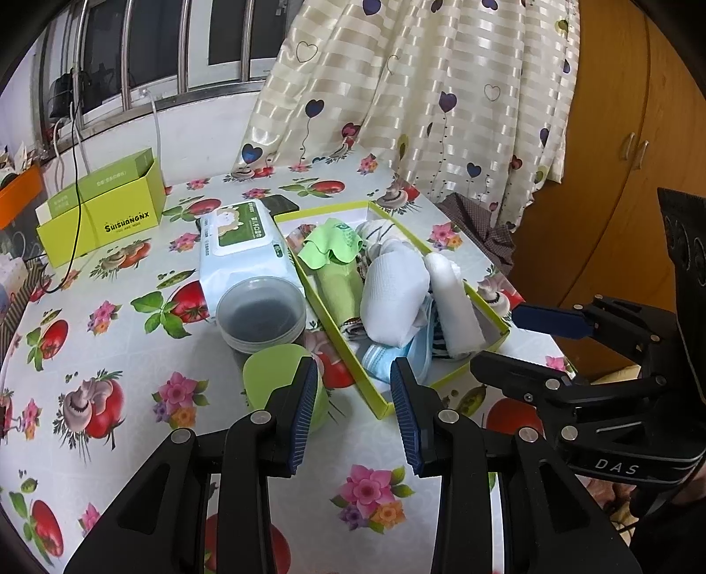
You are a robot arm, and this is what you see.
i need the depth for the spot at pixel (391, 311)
0.176 meters from the camera.
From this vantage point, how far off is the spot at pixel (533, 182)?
I'd say 0.644 meters.
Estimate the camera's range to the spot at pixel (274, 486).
It's about 0.144 meters away.
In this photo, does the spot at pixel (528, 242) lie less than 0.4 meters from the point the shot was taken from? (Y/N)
N
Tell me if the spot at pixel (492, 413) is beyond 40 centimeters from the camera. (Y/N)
N
